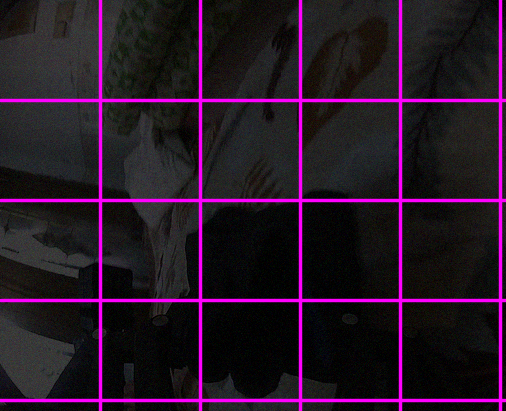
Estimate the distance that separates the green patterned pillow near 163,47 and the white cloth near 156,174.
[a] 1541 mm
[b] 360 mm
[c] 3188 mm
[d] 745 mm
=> b
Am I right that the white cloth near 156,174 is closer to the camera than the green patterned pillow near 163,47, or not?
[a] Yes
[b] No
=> b
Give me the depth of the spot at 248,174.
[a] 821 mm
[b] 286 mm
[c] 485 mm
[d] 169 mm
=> b
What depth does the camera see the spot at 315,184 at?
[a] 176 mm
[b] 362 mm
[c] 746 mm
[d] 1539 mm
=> a
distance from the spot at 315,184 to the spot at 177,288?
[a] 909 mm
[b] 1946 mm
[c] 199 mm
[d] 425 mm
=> d
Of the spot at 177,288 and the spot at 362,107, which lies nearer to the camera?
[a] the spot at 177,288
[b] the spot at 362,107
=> b
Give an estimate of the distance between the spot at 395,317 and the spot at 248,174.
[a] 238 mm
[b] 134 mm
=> a
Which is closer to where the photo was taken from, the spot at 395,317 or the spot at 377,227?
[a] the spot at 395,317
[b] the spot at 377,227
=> a
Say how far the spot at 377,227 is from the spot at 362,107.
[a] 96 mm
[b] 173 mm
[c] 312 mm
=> a
